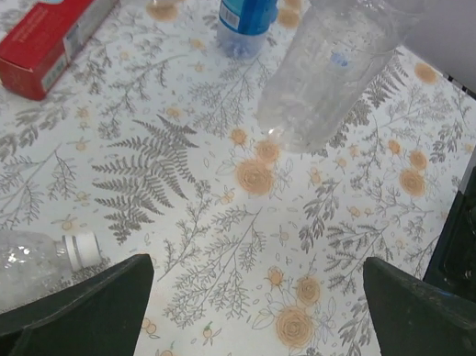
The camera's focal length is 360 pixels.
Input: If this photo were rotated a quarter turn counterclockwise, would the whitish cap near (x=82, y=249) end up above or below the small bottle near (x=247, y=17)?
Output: Below
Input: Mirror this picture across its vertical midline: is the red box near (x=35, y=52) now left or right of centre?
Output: Right
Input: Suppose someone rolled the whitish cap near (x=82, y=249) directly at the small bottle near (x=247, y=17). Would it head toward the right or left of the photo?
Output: Right
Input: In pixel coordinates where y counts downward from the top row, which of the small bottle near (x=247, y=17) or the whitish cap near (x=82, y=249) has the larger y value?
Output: The whitish cap
